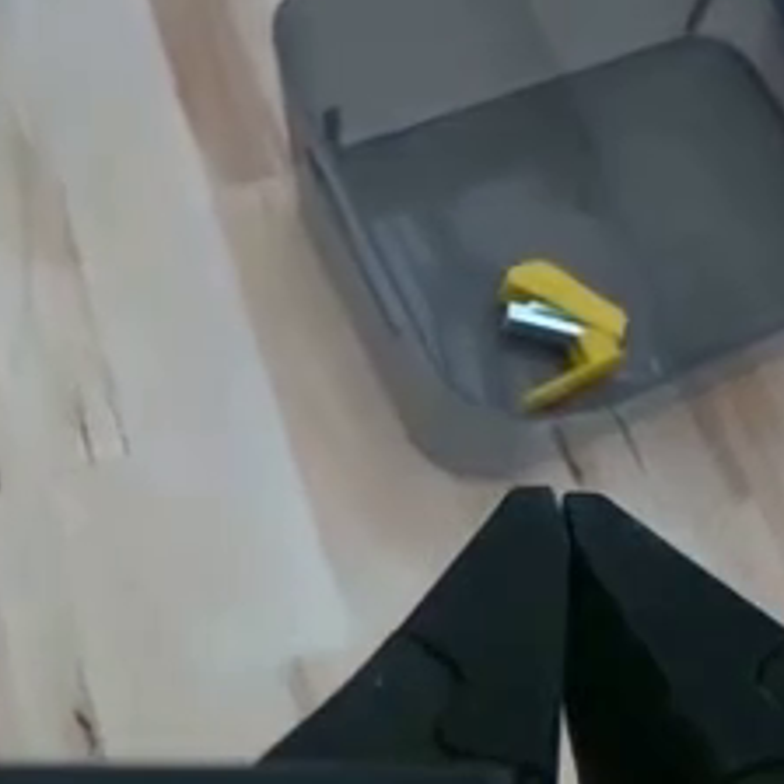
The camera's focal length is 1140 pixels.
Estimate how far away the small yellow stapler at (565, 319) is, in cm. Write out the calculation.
True size: about 4.0 cm
Edges: (553, 265), (582, 391)
Apparent size = sqrt((582 - 553)^2 + (391 - 265)^2) = 129 px
Depth = focal length * true size / apparent size = 1140 * 4.0 / 129 = 35.3 cm
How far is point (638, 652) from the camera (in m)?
0.075
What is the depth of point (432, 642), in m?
0.074
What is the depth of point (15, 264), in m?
0.347
